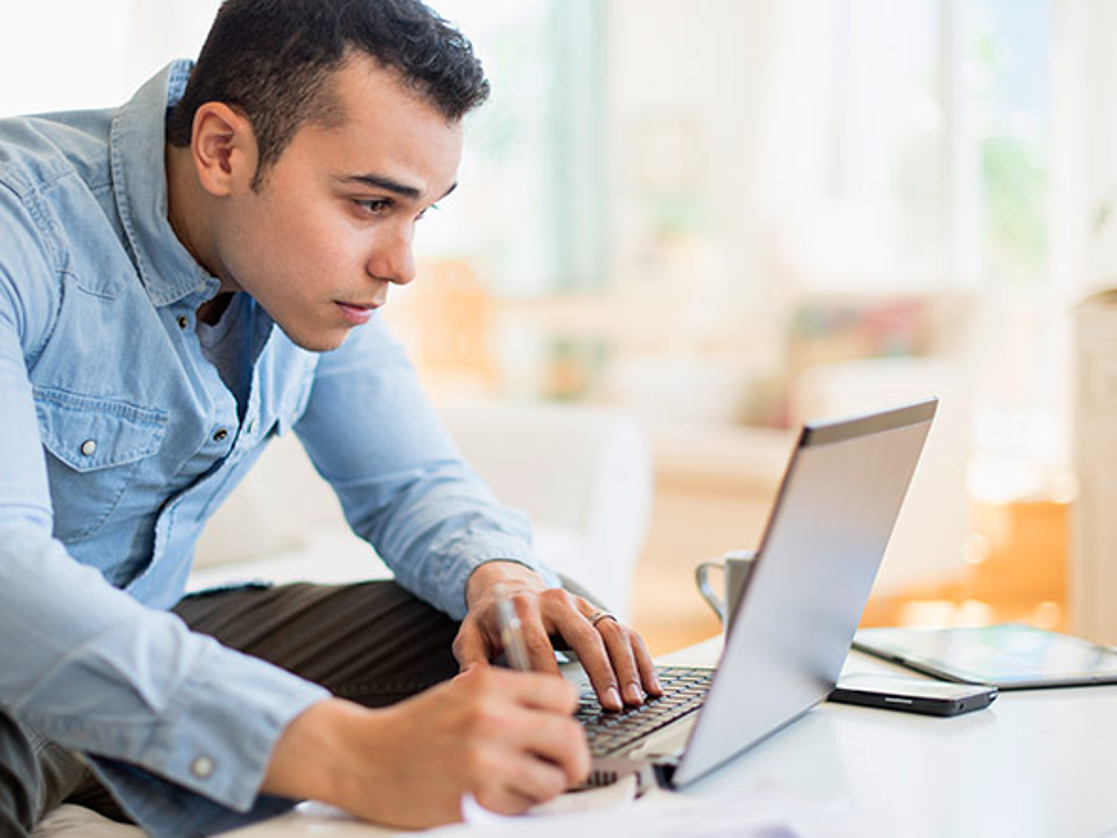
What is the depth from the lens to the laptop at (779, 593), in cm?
85.0
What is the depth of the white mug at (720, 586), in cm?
138.2
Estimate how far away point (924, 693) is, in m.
1.035
